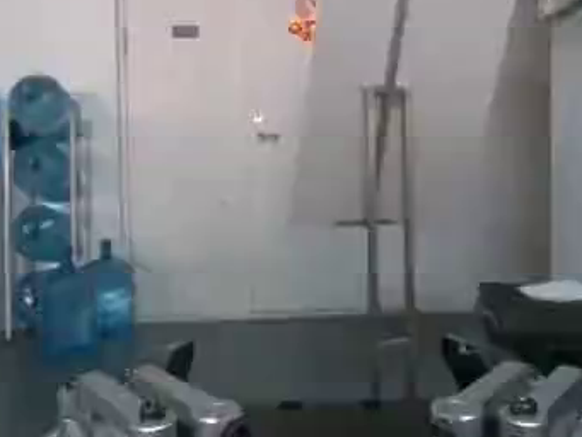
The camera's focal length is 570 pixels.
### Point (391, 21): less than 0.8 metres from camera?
No

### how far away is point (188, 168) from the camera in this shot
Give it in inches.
131.5 inches

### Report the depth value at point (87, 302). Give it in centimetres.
274.4 centimetres

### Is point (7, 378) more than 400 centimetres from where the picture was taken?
No

